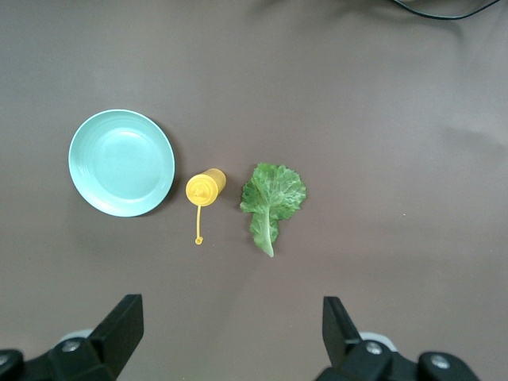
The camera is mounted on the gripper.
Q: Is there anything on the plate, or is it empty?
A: The plate is empty.
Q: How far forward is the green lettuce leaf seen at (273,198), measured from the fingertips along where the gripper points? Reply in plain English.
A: The axial distance from the jaws to the green lettuce leaf seen at (273,198) is 41.5 cm.
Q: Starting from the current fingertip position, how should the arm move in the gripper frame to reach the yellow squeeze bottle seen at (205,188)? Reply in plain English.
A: Your fingertips get to the yellow squeeze bottle seen at (205,188) if you move the hand 5.9 cm to the left, 3.1 cm up and 28.9 cm forward.
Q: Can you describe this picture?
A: A turquoise plate, a small yellow bottle and a green lettuce leaf sit in a row on a plain brownish-grey surface, with black gripper fingers at the bottom and a dark cable at the top right.
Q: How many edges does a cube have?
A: Twelve edges
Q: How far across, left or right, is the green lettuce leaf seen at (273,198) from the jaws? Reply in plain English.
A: Measured left/right from the fingertips, the green lettuce leaf seen at (273,198) sits 4.7 cm to the right.
